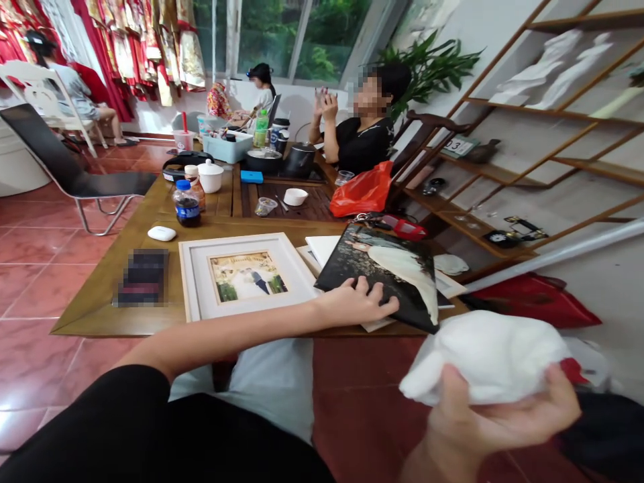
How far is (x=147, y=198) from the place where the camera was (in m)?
0.543

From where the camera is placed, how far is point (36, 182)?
45.84 inches

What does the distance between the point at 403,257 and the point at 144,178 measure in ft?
5.950

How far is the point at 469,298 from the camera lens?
175.8 cm

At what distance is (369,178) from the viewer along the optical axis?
815mm

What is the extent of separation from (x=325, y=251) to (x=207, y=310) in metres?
0.317

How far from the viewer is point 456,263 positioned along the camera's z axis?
6.376 feet

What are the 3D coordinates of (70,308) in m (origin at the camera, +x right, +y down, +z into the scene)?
(-0.414, 0.153, 0.244)

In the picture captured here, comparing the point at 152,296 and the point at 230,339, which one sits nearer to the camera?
the point at 230,339

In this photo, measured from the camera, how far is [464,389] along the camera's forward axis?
26.3cm

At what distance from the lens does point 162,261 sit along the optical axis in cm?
40.1

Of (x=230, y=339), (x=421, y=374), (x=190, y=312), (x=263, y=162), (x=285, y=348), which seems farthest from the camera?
(x=263, y=162)

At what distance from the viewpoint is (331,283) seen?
41.1cm

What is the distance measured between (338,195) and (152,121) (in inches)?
146.63

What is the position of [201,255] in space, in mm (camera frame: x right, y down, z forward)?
(-253, 40, 411)

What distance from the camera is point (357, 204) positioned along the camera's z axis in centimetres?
79.8

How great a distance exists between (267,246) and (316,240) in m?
0.131

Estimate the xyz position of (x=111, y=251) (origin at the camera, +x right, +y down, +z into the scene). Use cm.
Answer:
(-45.3, 2.8, 35.6)

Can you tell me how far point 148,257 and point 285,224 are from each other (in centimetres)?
38.2

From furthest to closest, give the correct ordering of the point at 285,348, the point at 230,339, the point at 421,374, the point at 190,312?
the point at 285,348 → the point at 190,312 → the point at 421,374 → the point at 230,339

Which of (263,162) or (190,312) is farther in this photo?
(263,162)

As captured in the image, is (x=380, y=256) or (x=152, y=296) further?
(x=380, y=256)

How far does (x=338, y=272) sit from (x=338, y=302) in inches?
4.65
